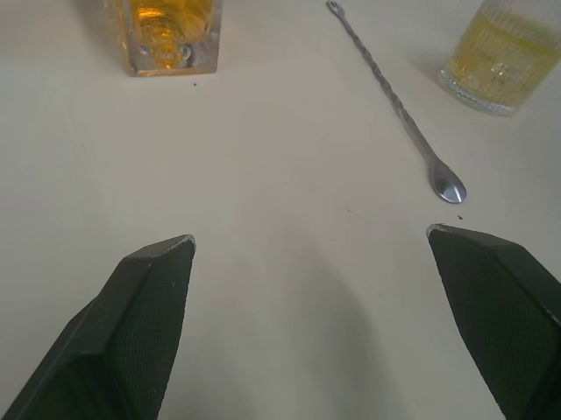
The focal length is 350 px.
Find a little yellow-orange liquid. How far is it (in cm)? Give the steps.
Location: (507, 52)
Endpoints: (464, 33), (542, 79)
Size in pixels = sqrt((542 - 464)^2 + (79 - 33)^2) = 91 px
Physical size ≈ 6.3 cm
Depth = focal length * physical size / size in pixels = 350 * 6.3 / 91 = 24.2 cm
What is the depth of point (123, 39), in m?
0.174
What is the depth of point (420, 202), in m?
0.163
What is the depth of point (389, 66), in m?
0.248
